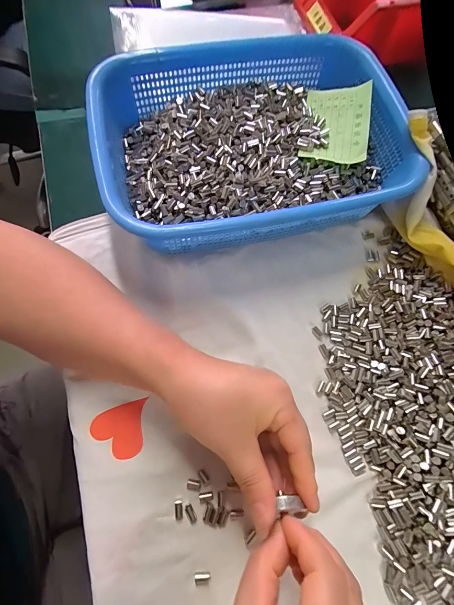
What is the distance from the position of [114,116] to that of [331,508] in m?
0.399

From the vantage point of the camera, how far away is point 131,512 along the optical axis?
0.227 meters

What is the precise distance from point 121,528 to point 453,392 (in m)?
0.281

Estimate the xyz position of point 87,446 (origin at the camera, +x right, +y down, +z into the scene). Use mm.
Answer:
(-111, 115, 241)

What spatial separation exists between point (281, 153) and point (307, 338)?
0.182m

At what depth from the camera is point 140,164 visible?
0.969 ft

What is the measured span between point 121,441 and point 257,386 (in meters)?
0.127

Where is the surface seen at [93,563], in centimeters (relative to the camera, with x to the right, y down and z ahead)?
(-9.5, 18.7, 21.7)

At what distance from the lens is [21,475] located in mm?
356

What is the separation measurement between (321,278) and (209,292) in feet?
0.370

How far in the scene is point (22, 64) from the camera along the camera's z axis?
61.7 centimetres

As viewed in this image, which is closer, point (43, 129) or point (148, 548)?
point (148, 548)

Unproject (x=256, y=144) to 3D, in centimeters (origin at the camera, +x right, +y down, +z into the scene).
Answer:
(2.9, -15.5, 29.8)

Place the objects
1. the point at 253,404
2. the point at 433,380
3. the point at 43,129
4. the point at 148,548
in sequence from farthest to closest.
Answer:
the point at 43,129 → the point at 433,380 → the point at 148,548 → the point at 253,404

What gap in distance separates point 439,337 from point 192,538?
26.4 centimetres

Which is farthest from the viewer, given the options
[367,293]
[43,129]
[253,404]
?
[43,129]

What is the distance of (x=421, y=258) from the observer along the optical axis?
11.96 inches

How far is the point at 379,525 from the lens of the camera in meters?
0.236

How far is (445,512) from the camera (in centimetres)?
22.9

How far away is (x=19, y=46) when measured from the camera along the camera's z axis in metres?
0.618

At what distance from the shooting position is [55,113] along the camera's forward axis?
0.365 meters

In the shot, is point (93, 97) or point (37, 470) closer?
point (93, 97)

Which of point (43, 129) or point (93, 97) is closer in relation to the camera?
point (93, 97)
